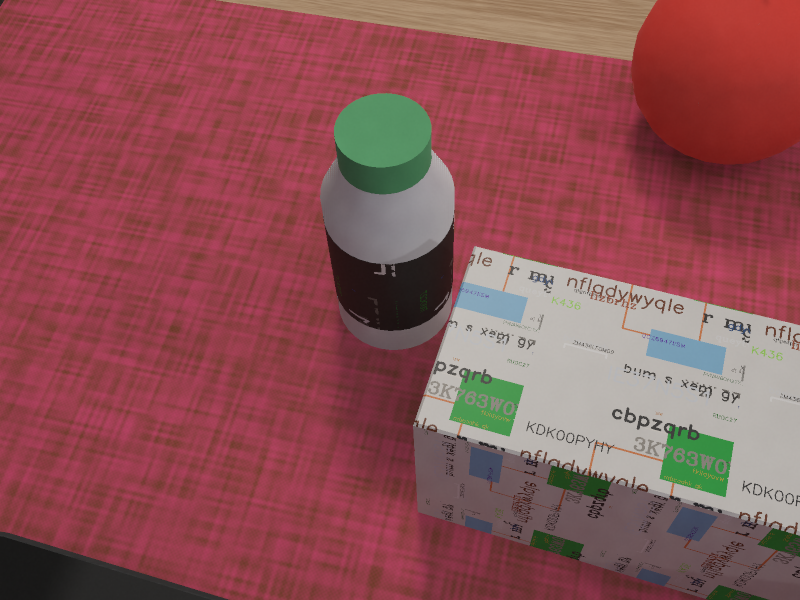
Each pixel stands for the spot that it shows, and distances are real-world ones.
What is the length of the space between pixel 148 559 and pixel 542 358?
6.08 inches

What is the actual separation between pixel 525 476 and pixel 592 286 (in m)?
0.06

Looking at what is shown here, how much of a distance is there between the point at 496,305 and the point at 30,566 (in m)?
0.18

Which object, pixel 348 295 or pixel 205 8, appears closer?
pixel 348 295

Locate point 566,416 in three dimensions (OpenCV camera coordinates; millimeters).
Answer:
(47, 33, 264)

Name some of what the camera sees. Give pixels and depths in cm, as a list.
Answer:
- bottle (389, 223): 29.8 cm

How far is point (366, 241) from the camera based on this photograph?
30.3 cm

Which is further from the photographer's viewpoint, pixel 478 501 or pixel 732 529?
pixel 478 501

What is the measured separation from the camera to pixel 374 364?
0.36 metres

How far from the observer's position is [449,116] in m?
0.42

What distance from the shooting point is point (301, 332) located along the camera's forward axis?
367 mm

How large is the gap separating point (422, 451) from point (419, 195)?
3.14 inches

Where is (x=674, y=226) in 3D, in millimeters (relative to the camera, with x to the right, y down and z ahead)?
(113, -30, 388)

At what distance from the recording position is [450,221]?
31.6 cm

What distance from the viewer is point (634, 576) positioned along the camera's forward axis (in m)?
0.31

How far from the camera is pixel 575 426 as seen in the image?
262 millimetres

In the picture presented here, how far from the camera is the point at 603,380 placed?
10.60 inches

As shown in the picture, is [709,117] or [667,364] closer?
[667,364]
